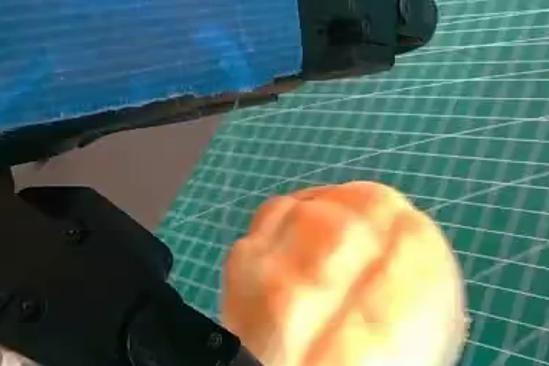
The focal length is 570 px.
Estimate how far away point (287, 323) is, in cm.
15.8
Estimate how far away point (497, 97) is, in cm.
22.5
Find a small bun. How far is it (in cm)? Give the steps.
Pixel: (349, 293)
Edge pixels: (222, 296), (464, 296)
Apparent size = 464 − 222 = 242 px
Real size ≈ 7.3 cm
Distance from the camera = focal length × real size / apparent size = 570 × 7.3 / 242 = 17.2 cm
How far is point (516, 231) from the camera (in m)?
0.189
